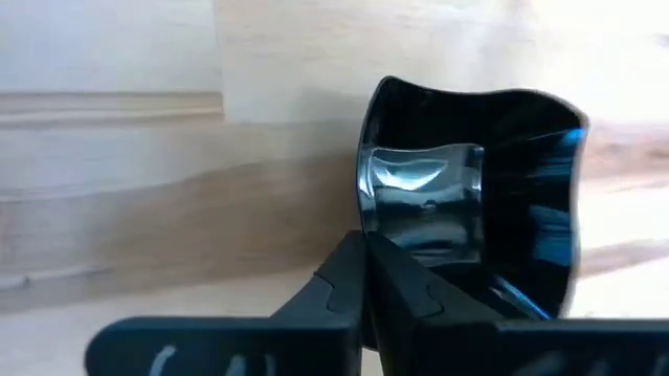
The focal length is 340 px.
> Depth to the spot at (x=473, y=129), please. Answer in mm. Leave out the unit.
134
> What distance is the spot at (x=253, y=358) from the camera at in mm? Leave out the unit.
36
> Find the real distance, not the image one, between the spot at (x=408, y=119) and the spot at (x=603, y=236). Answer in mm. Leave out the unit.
146
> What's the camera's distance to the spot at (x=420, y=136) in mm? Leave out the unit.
133
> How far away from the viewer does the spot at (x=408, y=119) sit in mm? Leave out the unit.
128
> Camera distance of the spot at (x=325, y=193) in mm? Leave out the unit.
135
